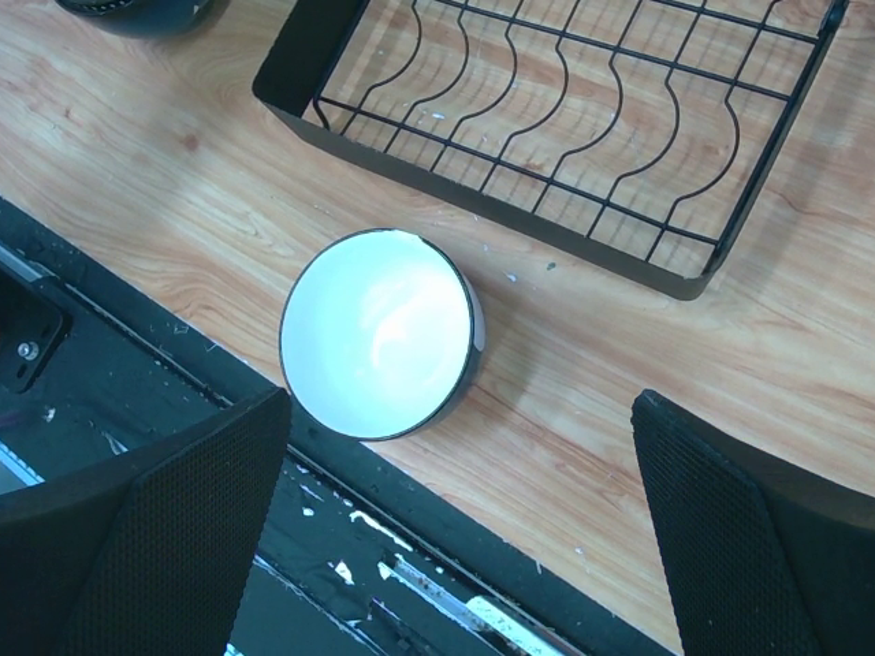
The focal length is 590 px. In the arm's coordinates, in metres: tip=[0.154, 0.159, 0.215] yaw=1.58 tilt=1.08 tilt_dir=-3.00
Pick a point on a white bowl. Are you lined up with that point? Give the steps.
White bowl: at (380, 334)
Going straight down, the gripper lands at: (560, 425)
Error right in the picture ≈ -0.106 m
Error up in the picture ≈ 0.054 m
Picture right, in the arm's axes = (cos(yaw), sin(yaw)) = (cos(1.58), sin(1.58)) = (-0.009, 1.000)
Picture up, in the arm's axes = (-sin(yaw), cos(yaw)) = (-1.000, -0.009)
Move = error right * picture right + error up * picture up = -0.106 * (-0.009, 1.000) + 0.054 * (-1.000, -0.009) = (-0.053, -0.106) m
Goal = tip + move = (0.154, 0.159) + (-0.053, -0.106) = (0.101, 0.053) m
Length of the move = sqrt((-0.053)^2 + (-0.106)^2) = 0.119 m
Lined up (within 0.02 m)? 0.119 >= 0.02, so no
